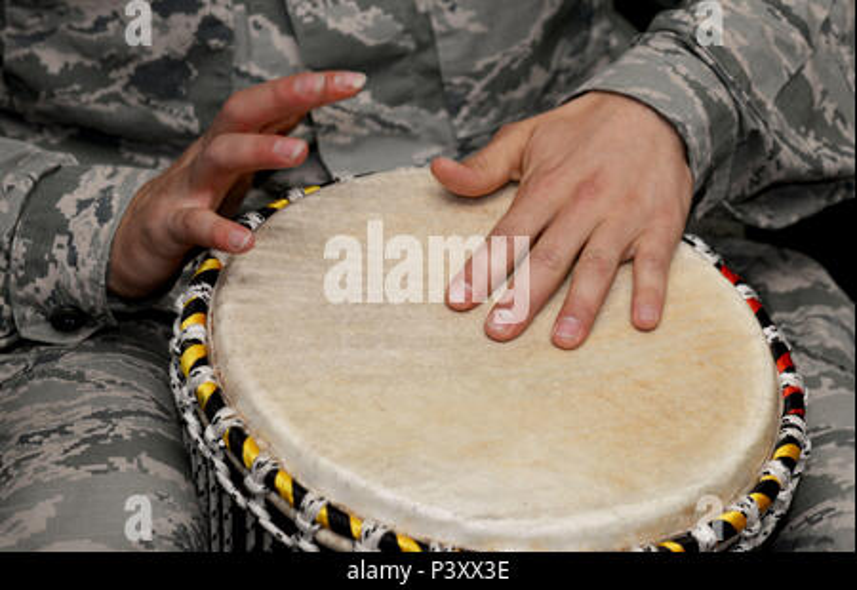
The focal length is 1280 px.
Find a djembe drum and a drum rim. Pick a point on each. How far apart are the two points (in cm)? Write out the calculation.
Djembe drum: pixel (475, 398), depth ≈ 74.2 cm
Drum rim: pixel (370, 535), depth ≈ 69.6 cm
Gap in the image plane ≈ 9.2 cm
Depth gap = 74.2 - 69.6 = 4.6 cm
Straight-line distance = sqrt(gap in the image plane^2 + depth gap^2) = sqrt(9.2^2 + 4.6^2) = 10.3 cm
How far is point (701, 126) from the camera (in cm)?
92.8
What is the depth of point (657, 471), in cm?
71.0
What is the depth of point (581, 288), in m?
0.806
